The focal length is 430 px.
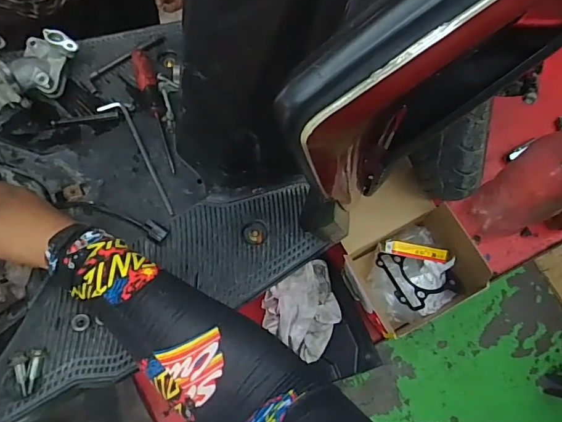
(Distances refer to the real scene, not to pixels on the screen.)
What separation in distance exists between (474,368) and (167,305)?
125.9 centimetres

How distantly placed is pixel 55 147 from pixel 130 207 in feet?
0.37

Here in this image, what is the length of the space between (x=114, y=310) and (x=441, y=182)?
37.5 centimetres

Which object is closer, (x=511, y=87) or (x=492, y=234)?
(x=511, y=87)

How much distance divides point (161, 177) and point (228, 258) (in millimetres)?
125

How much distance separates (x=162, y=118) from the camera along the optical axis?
528 mm

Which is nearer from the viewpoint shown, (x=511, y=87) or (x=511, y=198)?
(x=511, y=87)

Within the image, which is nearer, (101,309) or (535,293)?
(101,309)

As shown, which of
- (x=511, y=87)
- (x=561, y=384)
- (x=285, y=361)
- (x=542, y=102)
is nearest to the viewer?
(x=285, y=361)

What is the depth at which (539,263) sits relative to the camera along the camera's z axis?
1.39 m

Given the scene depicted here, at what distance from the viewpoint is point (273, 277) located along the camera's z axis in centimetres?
48.1

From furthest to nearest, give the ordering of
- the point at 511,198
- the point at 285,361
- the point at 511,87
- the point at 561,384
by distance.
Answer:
1. the point at 561,384
2. the point at 511,198
3. the point at 511,87
4. the point at 285,361

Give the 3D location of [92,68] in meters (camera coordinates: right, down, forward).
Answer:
(-0.237, -0.178, 0.549)

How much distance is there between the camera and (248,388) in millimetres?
336

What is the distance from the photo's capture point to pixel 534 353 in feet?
4.34

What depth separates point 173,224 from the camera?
0.49m

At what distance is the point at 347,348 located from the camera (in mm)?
654

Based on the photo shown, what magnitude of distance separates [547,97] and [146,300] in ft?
2.81

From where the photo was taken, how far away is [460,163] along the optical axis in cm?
46.7

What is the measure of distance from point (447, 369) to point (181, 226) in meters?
1.13

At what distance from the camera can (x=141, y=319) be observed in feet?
1.19

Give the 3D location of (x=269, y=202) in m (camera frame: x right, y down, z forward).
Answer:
(-0.013, -0.010, 0.508)

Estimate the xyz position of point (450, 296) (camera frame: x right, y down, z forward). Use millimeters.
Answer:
(260, 132, 663)
